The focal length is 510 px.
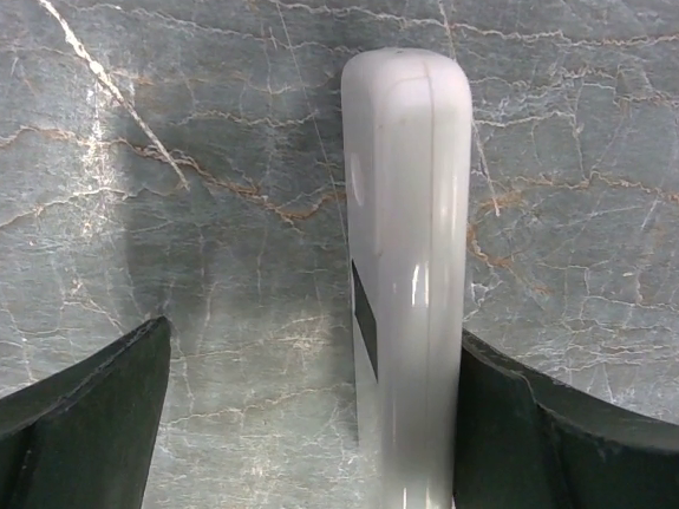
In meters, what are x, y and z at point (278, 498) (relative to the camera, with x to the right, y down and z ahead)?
(-0.022, 0.088, 0.180)

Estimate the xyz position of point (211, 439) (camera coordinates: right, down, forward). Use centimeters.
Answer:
(-4.3, 6.2, 16.5)

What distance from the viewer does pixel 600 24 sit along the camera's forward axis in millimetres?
138

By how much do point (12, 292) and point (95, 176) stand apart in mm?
42

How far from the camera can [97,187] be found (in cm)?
12.9

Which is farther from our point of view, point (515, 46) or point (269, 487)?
point (269, 487)

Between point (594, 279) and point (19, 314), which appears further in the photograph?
point (594, 279)

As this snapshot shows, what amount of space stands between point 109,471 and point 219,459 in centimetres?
8.1

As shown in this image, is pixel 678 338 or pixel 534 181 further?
pixel 678 338

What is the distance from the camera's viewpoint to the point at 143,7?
117 millimetres

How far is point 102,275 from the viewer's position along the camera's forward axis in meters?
0.138

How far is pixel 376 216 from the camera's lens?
9.2cm

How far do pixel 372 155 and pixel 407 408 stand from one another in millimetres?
51

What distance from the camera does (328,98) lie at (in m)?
0.132

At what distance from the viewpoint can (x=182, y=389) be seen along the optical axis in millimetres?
156

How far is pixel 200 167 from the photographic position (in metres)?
0.132

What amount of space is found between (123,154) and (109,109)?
1.1cm

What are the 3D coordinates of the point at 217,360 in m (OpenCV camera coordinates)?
(-0.038, 0.033, 0.154)

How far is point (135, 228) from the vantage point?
13.5 cm

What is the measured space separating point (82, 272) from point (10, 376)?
0.042 m

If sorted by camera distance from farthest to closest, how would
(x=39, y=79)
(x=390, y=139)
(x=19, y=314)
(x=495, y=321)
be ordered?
(x=495, y=321) > (x=19, y=314) > (x=39, y=79) > (x=390, y=139)

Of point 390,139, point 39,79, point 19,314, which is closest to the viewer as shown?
point 390,139

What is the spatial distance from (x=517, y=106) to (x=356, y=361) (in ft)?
0.282
